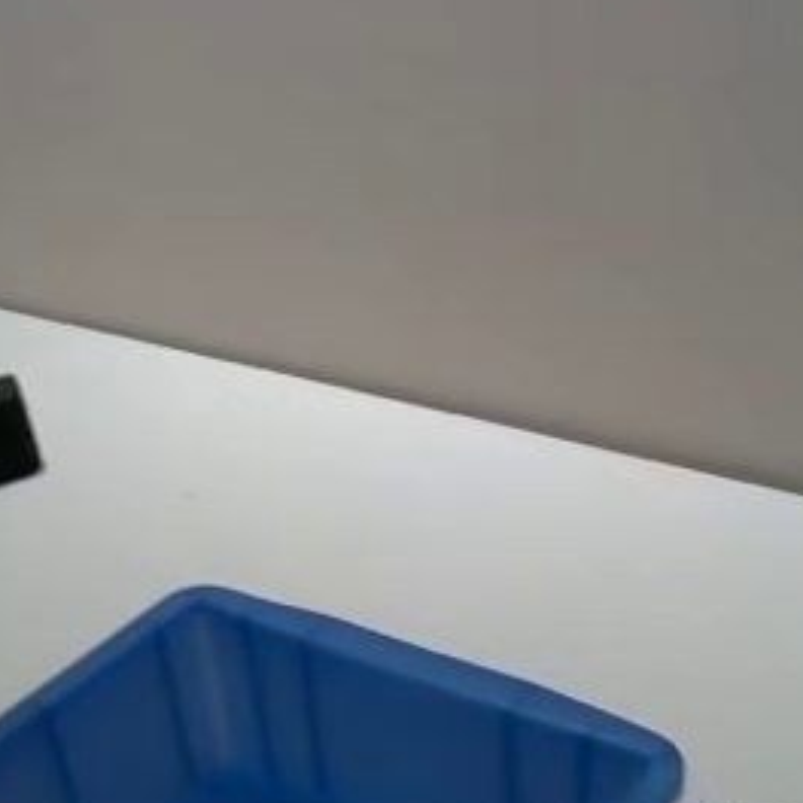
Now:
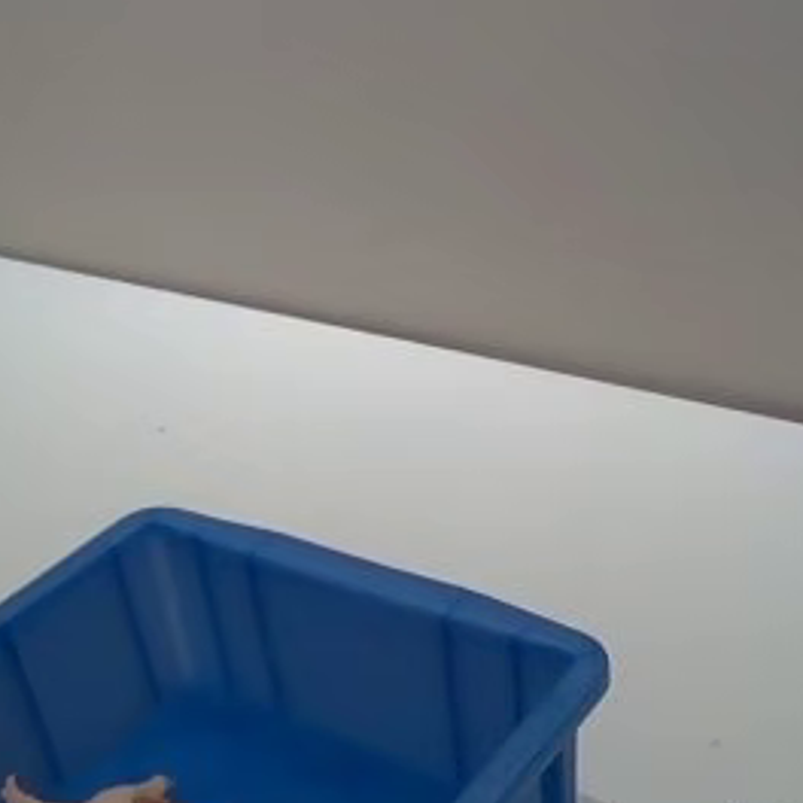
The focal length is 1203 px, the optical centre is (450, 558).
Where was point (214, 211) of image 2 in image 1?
[252, 279]
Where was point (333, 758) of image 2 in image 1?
out of view
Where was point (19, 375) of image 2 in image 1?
[51, 440]
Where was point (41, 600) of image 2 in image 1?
[85, 683]
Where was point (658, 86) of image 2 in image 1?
[713, 166]
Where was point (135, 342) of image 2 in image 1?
[168, 408]
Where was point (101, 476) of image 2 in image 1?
[135, 546]
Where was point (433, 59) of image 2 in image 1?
[483, 134]
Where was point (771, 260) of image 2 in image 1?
out of view
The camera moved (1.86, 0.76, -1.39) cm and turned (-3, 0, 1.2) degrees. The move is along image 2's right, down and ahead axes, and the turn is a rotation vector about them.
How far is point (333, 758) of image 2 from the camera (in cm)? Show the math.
Match in image 1: out of view, so can't triangulate
Depth: about 39.4 cm
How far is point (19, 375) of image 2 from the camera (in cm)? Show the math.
Match in image 1: (51, 440)
Lens distortion: small
Without the rotation = (51, 440) rotated by (3, 0, -1.2) degrees = (45, 384)
Parallax in x = 45 - 19 = 26 px
Pixels from centre = 45 - 450 = -405 px
Depth = (focal length * move right - pixels from centre * move ahead) / parallax = (1203 * 1.86 - (-405) * (-1.39)) / 26 = (2237.58 - 562.95) / 26 = 1674.63 / 26 = 64.4 cm
